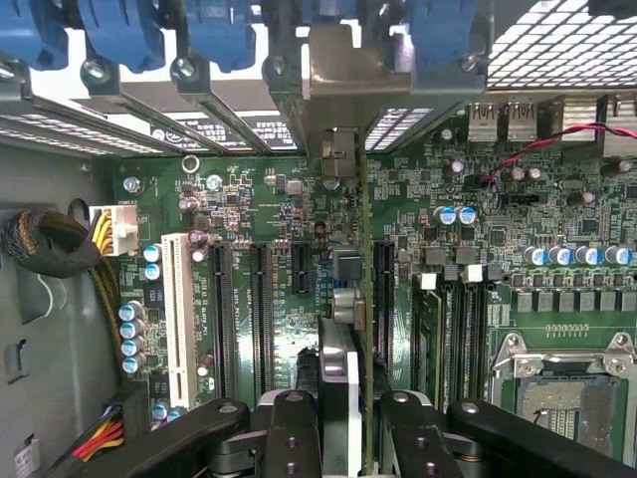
The camera's distance to the motherboard near 270,289 comes out to 199 millimetres.
When the surface at 106,244 and the CPU socket near 572,398 are compared by distance to the camera, the closer is the surface at 106,244.
The picture puts the surface at 596,65 at a depth of 129 millimetres.
Looking through the camera, the surface at 373,224 is about 196 millimetres away.
Measured in 3D, the distance from the motherboard near 270,289 to the CPU socket near 572,398 is 167 millimetres.
